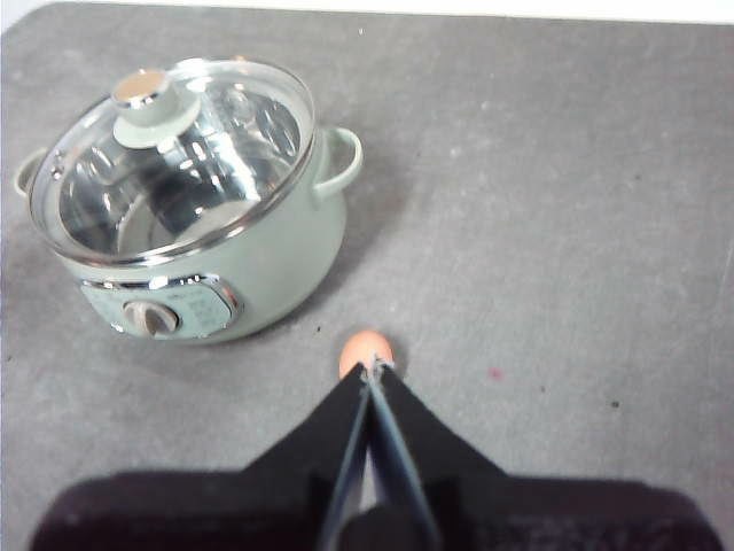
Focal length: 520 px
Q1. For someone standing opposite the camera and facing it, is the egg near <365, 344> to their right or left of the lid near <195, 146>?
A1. left

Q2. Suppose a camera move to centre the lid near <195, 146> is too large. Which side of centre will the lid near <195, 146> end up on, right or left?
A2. right

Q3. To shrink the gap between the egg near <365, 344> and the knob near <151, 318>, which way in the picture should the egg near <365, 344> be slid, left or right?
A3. left

